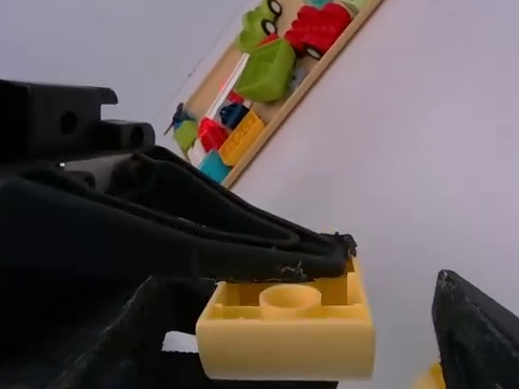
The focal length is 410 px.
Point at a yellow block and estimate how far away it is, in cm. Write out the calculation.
Location: (286, 348)
Opposite edges: (199, 348), (372, 316)
Span in the image = sqrt((372 - 199)**2 + (348 - 316)**2) = 176 px
Actual span ~ 3.2 cm
Distance from the camera = focal length * actual span / span in the image = 410 * 3.2 / 176 = 7.5 cm
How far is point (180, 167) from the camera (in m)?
0.136
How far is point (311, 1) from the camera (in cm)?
52.6
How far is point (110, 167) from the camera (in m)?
0.120
